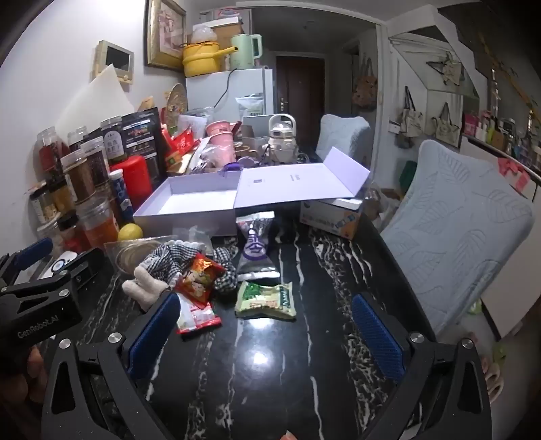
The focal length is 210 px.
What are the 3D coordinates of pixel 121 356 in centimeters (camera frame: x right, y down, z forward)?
(-5.5, 4.7, 5.3)

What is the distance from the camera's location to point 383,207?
1676 mm

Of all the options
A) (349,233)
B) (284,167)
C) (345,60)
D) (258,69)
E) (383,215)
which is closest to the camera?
(349,233)

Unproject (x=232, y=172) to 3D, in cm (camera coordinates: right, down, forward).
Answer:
(-9.3, -16.0, 54.7)

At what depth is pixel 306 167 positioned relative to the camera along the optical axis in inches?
20.14

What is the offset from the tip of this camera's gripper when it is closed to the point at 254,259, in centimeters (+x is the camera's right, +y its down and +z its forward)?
(-1.8, 0.5, 17.6)

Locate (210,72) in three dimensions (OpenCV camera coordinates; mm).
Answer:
(-319, -910, 911)

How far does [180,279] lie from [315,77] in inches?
163.77

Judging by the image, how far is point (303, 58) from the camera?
9.317 feet

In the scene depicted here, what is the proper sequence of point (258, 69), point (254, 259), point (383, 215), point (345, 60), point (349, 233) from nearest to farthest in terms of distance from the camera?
point (254, 259)
point (349, 233)
point (258, 69)
point (383, 215)
point (345, 60)

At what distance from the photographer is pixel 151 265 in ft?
0.81

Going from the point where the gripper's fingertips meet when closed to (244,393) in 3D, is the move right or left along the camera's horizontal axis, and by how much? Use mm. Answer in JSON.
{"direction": "left", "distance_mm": 24}

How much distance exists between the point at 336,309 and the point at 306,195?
0.681 feet

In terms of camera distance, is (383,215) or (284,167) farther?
(383,215)

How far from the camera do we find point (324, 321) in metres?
0.24

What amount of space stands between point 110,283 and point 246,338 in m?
0.27

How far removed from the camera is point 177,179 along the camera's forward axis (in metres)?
0.55

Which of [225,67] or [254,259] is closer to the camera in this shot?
[254,259]

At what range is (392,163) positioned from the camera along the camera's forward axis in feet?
6.01

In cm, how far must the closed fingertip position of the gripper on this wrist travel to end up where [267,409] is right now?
14.7

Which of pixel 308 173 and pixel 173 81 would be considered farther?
pixel 173 81

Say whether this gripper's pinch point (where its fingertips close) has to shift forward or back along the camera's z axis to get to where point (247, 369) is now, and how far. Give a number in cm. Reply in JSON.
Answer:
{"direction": "forward", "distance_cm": 6.5}

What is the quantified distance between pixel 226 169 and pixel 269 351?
18.55 inches

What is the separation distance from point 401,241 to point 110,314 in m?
0.73

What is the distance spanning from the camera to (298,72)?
9.922 ft

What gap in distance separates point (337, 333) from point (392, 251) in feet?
1.50

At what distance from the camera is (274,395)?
0.17m
